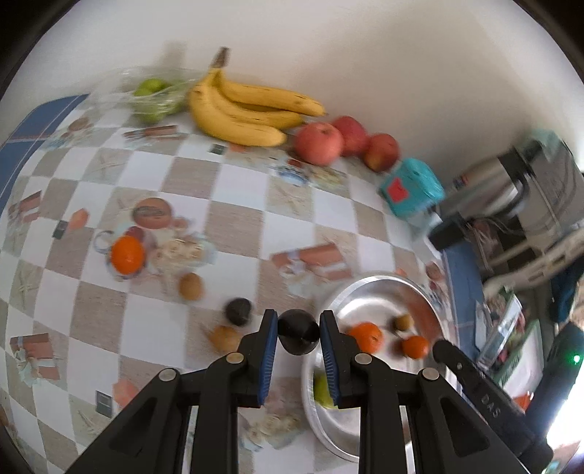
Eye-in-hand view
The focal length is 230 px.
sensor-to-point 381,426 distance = 1.8 in
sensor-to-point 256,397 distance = 2.5 in
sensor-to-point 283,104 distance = 11.6 in
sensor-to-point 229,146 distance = 11.3 in
